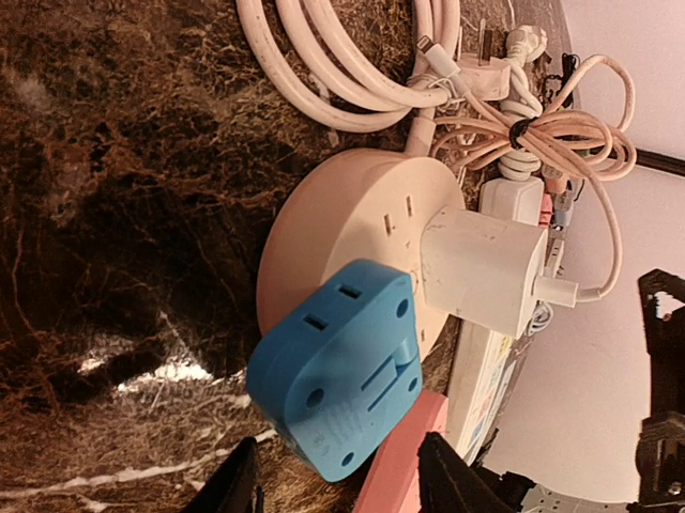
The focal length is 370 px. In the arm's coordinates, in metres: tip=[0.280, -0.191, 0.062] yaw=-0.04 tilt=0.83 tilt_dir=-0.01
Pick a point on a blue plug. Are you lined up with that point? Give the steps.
Blue plug: pixel (337, 368)
Where the gripper would land if it went straight down: (329, 443)
Offset right in the picture ≈ 0.003 m
Offset up in the picture ≈ 0.027 m
Picture right, in the arm's axes = (cos(yaw), sin(yaw)) = (cos(-0.04), sin(-0.04)) = (0.999, -0.040)
Picture up, in the arm's axes = (-sin(yaw), cos(yaw)) = (0.040, 0.999)
Move = offset right × picture right + offset up × picture up = 0.003 × (0.999, -0.040) + 0.027 × (0.040, 0.999) = (0.004, 0.027) m
Goal = tip + move = (0.280, -0.191) + (0.004, 0.027) = (0.284, -0.164) m
Length of the move = √(0.004² + 0.027²) = 0.027 m
Lined up (within 0.02 m)? 0.027 ≥ 0.02, so no
